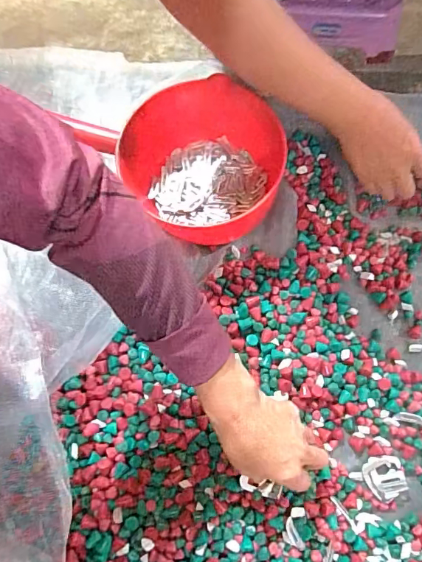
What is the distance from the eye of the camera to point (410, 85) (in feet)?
2.048

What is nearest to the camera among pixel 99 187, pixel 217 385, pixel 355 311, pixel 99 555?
pixel 99 187

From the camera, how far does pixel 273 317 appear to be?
48.9cm

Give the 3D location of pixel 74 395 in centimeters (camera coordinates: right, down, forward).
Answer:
(-15.1, 13.5, 49.2)

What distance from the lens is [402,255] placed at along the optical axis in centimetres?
50.7

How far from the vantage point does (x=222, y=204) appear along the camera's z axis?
544mm

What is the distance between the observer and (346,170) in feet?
1.792

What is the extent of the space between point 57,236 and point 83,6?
83.2 cm

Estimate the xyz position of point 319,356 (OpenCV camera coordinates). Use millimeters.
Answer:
(127, 90, 471)

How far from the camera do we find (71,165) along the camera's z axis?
0.258m

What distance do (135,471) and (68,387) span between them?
12.5 cm

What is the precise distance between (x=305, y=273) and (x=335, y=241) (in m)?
0.057

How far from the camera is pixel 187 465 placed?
44.0cm

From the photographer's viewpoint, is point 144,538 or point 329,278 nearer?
point 144,538

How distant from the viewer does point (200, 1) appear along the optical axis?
0.423 meters

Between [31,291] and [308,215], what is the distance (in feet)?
1.064

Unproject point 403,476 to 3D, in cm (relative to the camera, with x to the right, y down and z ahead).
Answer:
(20.8, 21.2, 41.7)

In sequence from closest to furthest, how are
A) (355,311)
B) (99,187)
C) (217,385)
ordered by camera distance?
(99,187) → (217,385) → (355,311)

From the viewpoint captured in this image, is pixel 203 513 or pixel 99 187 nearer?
pixel 99 187

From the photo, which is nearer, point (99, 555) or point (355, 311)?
point (99, 555)

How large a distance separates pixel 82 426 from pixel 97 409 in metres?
0.023

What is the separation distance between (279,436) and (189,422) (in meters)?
0.133

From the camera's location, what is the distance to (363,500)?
41.6 cm
